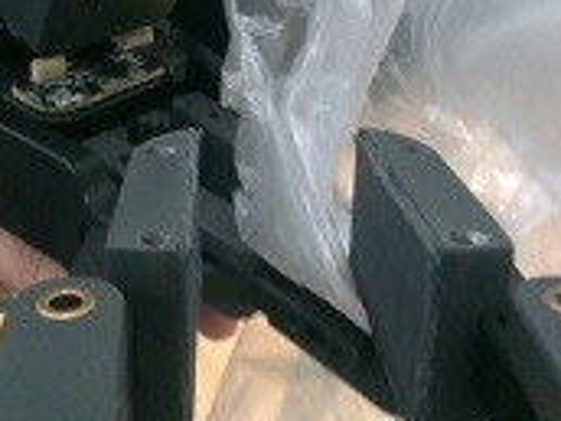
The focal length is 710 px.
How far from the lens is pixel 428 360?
0.085 m

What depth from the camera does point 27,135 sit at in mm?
149

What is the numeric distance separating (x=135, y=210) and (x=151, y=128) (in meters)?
0.094

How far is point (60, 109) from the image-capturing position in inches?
6.20

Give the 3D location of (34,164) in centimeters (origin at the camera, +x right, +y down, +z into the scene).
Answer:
(-5.3, -1.0, 14.8)

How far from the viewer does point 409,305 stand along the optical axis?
0.285 ft

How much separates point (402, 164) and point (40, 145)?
0.082 m

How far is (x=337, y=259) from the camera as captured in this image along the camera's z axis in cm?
13.7

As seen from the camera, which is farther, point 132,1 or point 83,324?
point 132,1

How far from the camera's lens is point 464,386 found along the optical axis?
8.8 centimetres

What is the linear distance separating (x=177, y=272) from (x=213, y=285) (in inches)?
2.90

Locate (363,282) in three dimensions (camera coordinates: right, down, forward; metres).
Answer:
(0.012, 0.010, 0.104)

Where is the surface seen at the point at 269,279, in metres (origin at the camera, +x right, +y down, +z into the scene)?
(-0.003, 0.014, 0.146)

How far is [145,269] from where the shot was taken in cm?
7.6

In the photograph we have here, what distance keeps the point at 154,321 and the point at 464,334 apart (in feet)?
0.116

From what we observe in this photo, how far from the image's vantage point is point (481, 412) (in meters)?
0.089

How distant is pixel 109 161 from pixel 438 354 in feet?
0.318

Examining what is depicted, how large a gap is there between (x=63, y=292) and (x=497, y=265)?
1.88 inches

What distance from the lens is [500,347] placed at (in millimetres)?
80
